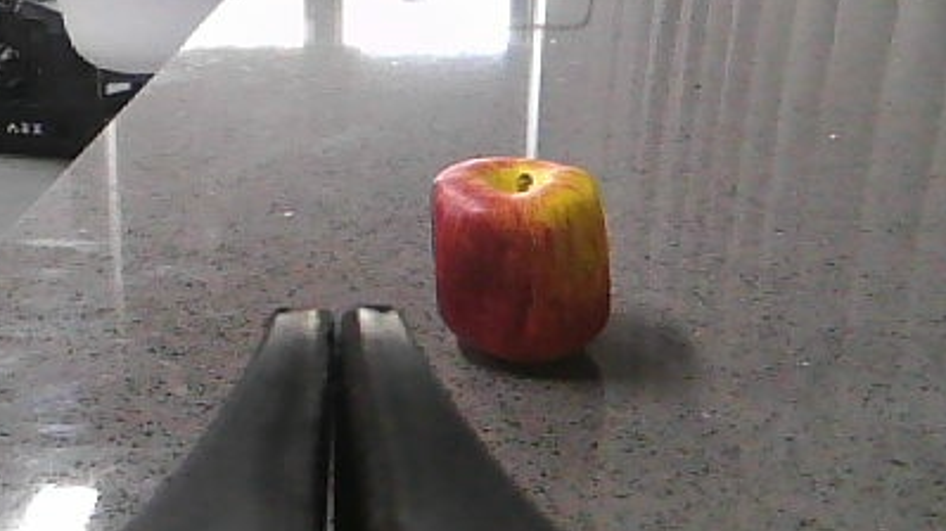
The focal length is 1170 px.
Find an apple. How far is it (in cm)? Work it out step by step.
Pixel: (518, 221)
Edges: (521, 157), (521, 361)
Span in pixels = 361 − 157 = 204 px
Real span ≈ 7.1 cm
Depth = focal length × real span / span in pixels = 1170 × 7.1 / 204 = 40.7 cm
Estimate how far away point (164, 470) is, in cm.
34.4
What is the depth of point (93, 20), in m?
2.511
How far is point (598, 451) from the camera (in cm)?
35.4
